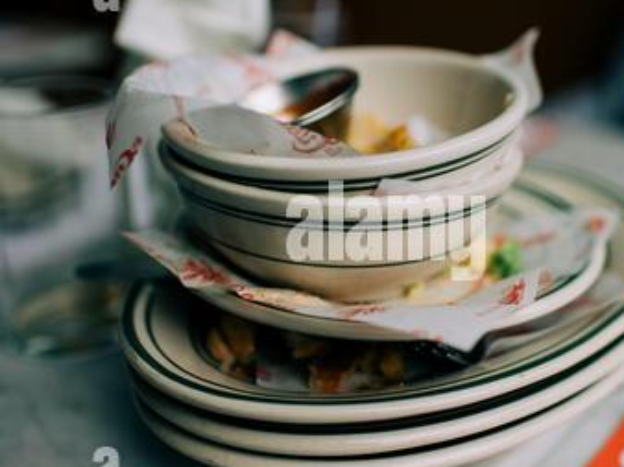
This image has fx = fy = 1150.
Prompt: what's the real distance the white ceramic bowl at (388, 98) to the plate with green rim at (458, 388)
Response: They're about 207 mm apart.

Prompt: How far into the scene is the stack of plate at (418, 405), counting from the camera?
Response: I'd estimate 487 mm.

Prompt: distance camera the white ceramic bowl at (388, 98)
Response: 642 mm from the camera.

